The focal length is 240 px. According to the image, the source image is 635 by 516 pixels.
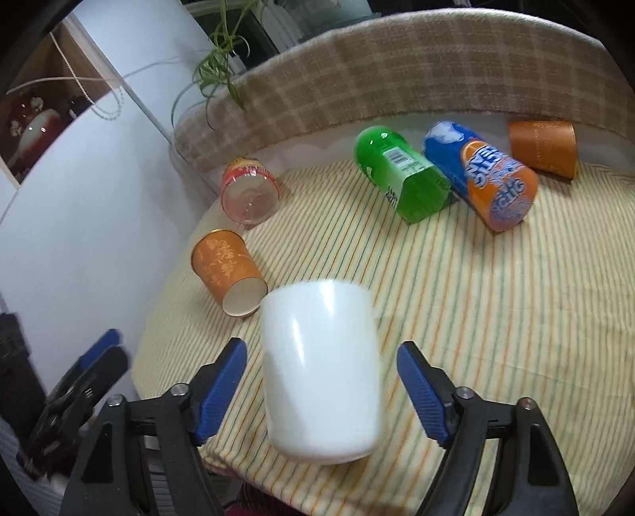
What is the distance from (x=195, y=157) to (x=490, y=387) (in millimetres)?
604

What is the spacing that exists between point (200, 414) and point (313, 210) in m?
0.282

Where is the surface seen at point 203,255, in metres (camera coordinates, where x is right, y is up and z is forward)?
(-0.126, 0.021, 0.245)

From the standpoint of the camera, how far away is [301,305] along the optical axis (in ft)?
0.433

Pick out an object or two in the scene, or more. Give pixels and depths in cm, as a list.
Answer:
- green bottle [401,174]: 18.9 cm
- striped table [476,301]: 15.9 cm
- blue-orange bottle [483,174]: 15.1 cm
- white cup [319,369]: 11.1 cm

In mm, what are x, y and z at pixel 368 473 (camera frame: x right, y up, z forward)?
(33, -136, 123)

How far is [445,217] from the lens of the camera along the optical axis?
21.4 cm

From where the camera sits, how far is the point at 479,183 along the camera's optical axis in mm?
157

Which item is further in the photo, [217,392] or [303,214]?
[303,214]

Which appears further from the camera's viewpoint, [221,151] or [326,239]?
[221,151]

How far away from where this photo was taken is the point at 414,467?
11.4 centimetres

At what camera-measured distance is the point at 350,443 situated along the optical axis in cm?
9.6

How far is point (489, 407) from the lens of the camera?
2.41 inches

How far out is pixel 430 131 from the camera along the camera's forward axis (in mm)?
208

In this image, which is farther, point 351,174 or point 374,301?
point 351,174

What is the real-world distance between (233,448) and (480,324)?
0.758ft

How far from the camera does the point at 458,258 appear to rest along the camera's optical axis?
0.608 ft

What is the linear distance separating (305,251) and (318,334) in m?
0.161
